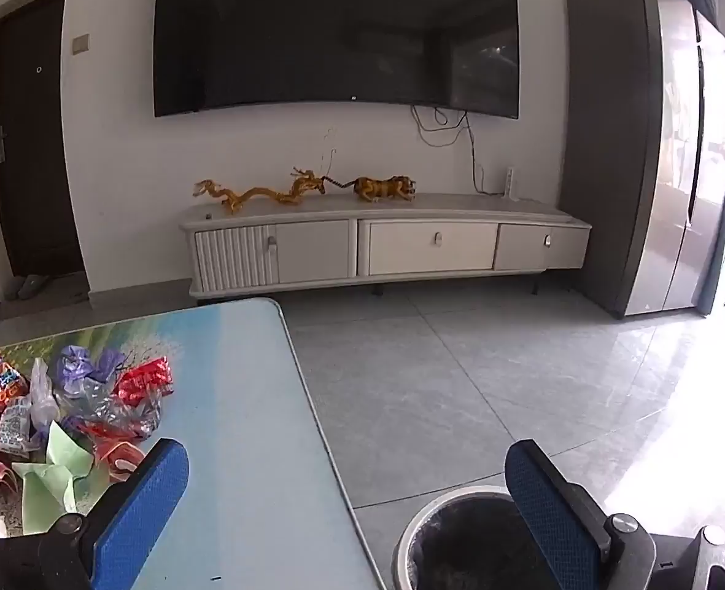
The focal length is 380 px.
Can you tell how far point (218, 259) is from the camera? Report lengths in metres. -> 1.235
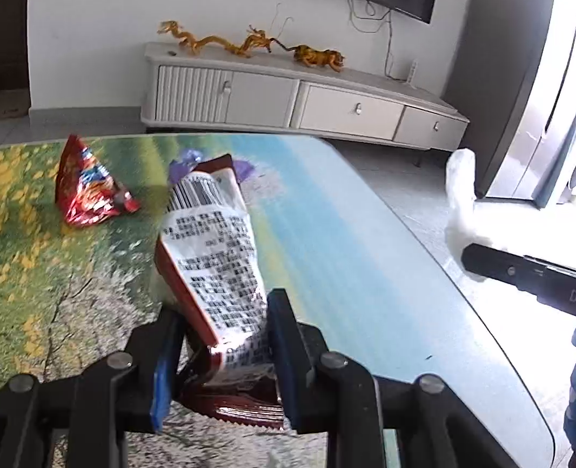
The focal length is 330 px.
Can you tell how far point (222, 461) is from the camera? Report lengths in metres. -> 0.166
